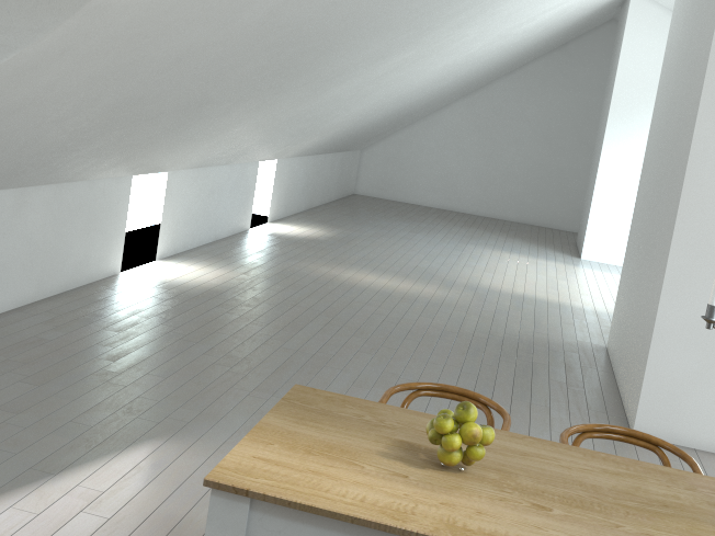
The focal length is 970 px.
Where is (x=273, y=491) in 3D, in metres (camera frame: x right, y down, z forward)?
(-0.23, 0.60, 2.65)

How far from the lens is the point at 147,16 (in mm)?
4422

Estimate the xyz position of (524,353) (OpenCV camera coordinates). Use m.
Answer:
(1.40, 0.71, 8.31)

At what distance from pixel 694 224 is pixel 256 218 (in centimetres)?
1447

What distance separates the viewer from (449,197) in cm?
1955

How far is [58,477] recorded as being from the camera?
437 cm

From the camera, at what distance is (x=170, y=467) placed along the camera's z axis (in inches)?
185

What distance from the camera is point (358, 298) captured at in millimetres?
9425

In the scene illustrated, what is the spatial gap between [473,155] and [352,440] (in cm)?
1659

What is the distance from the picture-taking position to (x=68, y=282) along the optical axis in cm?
780

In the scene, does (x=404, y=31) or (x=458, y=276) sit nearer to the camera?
(x=404, y=31)

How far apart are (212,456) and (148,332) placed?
2251mm

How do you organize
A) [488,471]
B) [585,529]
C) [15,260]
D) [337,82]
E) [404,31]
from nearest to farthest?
[585,529] → [488,471] → [15,260] → [404,31] → [337,82]

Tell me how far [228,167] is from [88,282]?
11.6 ft

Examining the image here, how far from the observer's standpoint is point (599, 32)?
1859 centimetres

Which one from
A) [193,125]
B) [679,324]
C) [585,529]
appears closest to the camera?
[585,529]

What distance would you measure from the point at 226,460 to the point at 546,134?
1702 cm

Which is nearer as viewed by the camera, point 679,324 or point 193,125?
point 679,324

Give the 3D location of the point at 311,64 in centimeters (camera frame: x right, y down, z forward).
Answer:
(-36, -163, 767)

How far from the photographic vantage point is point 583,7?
45.2ft

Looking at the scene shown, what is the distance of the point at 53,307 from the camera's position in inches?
284

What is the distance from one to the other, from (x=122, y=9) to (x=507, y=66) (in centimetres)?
1386

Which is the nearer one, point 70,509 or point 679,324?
point 70,509
